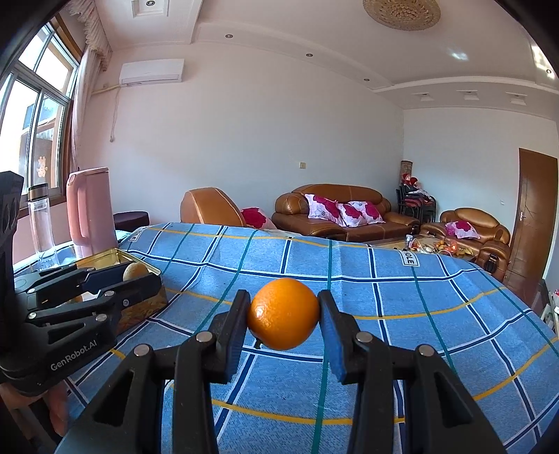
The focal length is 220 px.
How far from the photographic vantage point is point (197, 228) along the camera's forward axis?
45.9cm

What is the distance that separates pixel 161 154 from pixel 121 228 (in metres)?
0.990

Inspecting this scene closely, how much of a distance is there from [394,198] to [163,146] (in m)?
4.069

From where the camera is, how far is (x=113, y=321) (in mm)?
86

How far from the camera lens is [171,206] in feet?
7.496

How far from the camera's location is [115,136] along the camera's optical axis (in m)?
1.693

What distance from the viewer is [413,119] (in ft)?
11.038

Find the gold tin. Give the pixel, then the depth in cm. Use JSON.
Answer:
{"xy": [139, 309], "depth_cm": 23.2}

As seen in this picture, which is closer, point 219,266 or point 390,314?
point 390,314

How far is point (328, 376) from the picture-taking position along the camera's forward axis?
0.585 feet

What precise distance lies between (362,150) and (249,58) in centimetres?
233.9

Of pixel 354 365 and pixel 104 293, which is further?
pixel 104 293

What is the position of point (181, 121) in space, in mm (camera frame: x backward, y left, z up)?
(-2025, 1176, 1393)

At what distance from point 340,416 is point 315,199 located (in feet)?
8.286

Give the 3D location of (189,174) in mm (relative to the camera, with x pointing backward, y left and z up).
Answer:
(-2280, 1087, 775)

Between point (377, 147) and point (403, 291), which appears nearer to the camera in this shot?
point (403, 291)

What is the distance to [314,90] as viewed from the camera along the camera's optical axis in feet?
8.553

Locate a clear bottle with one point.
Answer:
[40,223]

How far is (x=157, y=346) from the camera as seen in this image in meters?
0.197
